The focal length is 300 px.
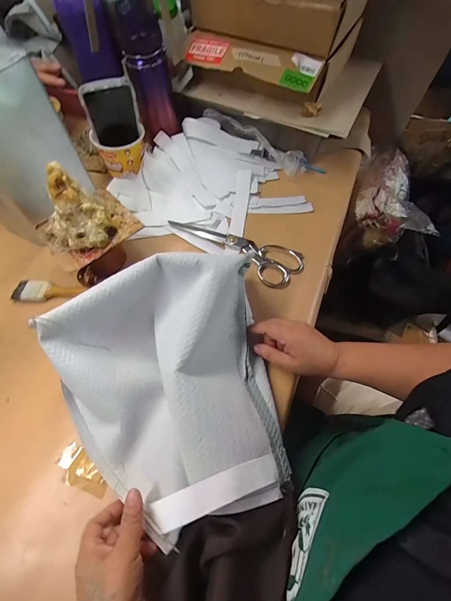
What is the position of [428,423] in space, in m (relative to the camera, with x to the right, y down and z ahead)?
(0.151, 0.091, 0.219)

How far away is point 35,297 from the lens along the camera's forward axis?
0.453 m

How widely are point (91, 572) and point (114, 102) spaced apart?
2.177 feet

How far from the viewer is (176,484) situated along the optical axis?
308mm

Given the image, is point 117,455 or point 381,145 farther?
point 381,145

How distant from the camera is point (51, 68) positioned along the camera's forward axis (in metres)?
0.562

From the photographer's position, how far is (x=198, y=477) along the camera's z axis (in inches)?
11.42

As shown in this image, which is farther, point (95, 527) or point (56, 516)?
point (56, 516)

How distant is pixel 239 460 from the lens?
29.7 cm

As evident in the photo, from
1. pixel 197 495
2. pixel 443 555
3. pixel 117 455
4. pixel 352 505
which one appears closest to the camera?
pixel 443 555

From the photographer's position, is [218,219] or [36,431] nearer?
[36,431]

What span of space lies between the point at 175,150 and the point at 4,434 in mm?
529

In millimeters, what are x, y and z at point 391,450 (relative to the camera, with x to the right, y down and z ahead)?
(130, 118, 231)

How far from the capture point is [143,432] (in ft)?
1.106

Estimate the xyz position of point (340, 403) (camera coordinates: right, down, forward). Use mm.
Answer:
(193, 173, 496)

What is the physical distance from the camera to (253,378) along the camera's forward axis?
14.74 inches

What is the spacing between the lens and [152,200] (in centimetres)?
55.7

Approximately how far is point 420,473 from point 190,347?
214mm

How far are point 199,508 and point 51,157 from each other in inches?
20.32

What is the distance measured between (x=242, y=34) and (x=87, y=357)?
0.607 metres

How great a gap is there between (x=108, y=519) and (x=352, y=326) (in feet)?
2.127

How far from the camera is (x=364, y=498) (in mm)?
212

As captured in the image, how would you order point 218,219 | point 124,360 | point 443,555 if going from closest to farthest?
1. point 443,555
2. point 124,360
3. point 218,219
